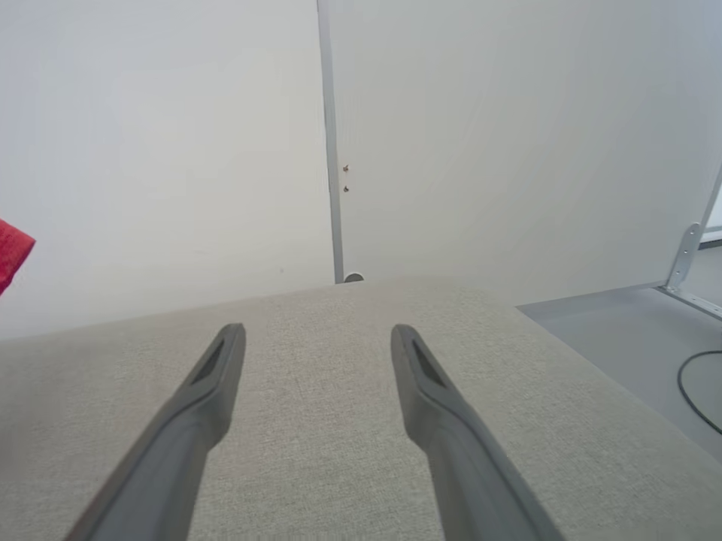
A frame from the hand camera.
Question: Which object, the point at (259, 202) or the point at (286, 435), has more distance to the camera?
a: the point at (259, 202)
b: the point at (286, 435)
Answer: a

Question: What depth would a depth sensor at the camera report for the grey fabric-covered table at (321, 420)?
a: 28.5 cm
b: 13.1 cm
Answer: a

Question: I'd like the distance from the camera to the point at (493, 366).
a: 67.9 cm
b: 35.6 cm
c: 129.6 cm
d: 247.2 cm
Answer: b

